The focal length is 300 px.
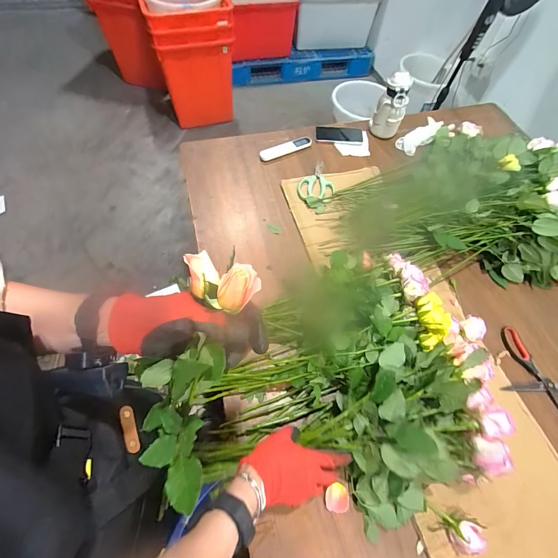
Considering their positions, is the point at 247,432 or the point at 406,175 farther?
the point at 406,175

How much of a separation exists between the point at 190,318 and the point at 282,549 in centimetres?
44.9

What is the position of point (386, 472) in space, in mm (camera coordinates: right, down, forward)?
(179, 320, 492)

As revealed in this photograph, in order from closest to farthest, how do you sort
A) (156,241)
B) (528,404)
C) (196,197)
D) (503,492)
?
(503,492) < (528,404) < (196,197) < (156,241)

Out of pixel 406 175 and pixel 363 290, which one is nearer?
pixel 363 290

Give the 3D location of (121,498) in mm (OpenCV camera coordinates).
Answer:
(-164, 229, 310)

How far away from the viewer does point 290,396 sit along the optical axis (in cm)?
58.4

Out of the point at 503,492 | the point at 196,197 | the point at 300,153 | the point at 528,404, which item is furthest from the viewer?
the point at 300,153

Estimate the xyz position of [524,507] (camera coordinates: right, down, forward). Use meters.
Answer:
(0.448, 0.417, 0.544)

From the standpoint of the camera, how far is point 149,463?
30.0 centimetres

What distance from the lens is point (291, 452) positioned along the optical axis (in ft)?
1.47

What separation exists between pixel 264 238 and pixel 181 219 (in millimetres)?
1086

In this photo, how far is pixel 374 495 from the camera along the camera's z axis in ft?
1.58

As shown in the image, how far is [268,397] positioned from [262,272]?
11.43 inches

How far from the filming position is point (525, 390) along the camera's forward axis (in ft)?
2.13

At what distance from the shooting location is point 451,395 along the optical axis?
1.562 feet

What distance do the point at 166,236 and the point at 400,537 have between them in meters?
1.62

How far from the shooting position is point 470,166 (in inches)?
35.54

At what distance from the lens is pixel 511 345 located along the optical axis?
0.70 m

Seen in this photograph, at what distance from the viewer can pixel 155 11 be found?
5.521 feet

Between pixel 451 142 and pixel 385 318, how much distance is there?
83.0 centimetres

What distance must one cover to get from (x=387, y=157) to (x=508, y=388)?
2.517 feet

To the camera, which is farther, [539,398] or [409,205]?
[409,205]
